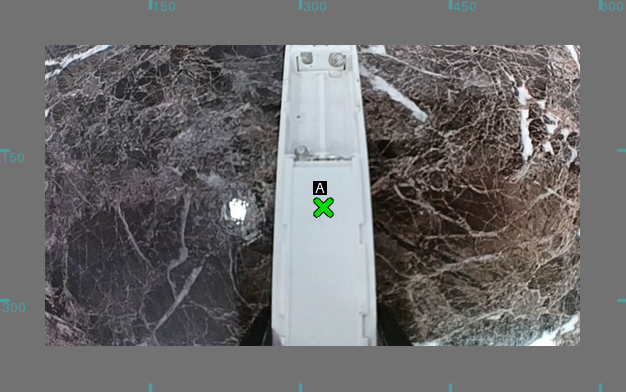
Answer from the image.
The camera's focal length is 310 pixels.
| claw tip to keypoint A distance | 3.8 centimeters |
